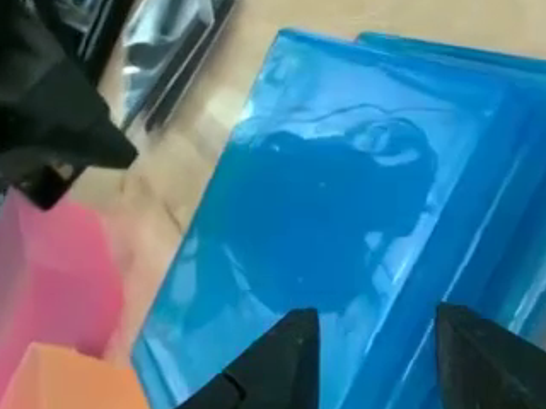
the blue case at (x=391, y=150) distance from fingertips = 67mm
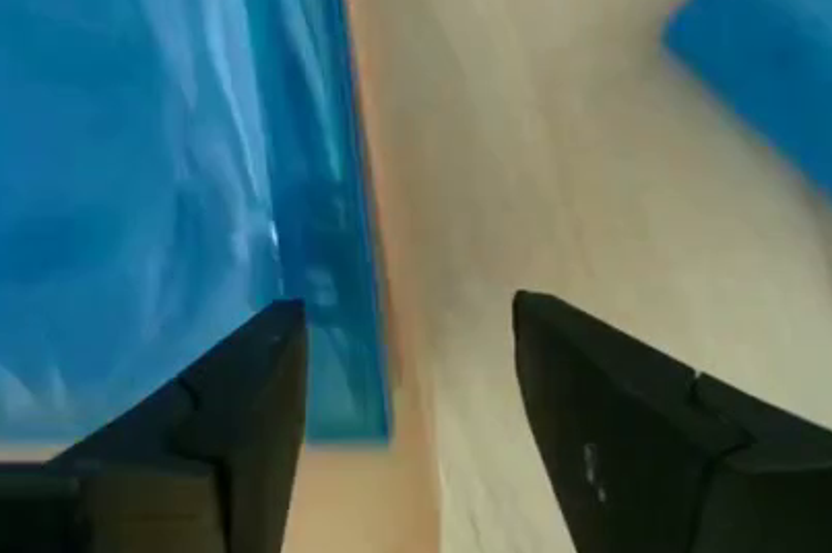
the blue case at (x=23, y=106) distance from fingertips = 115mm
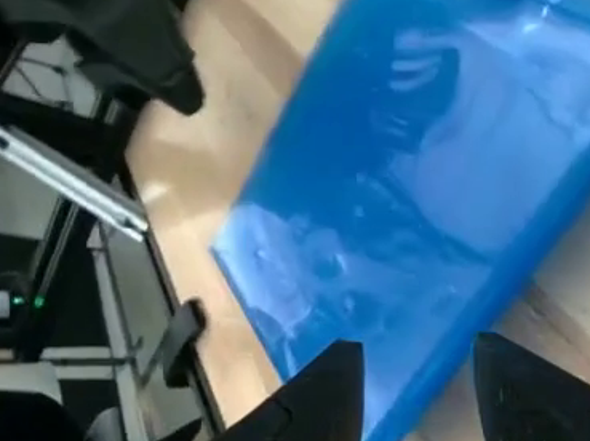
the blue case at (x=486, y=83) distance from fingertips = 84mm
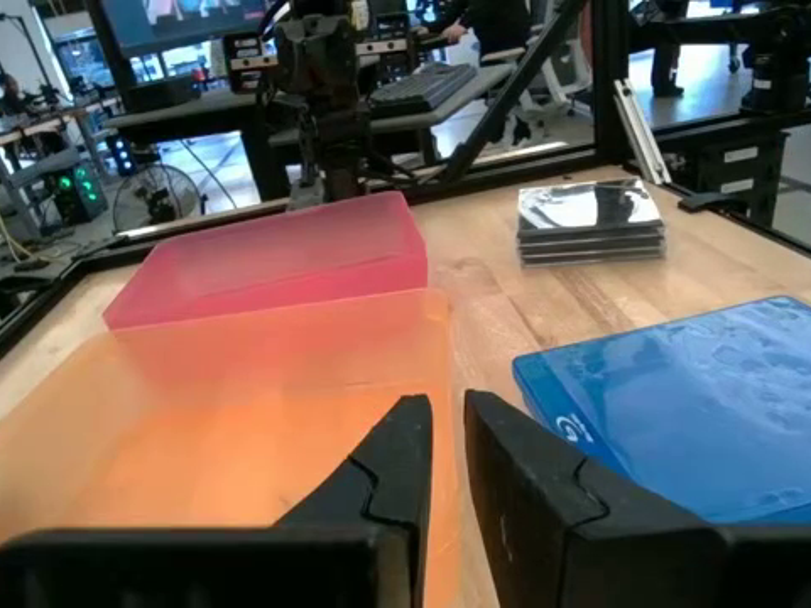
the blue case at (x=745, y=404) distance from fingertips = 209mm
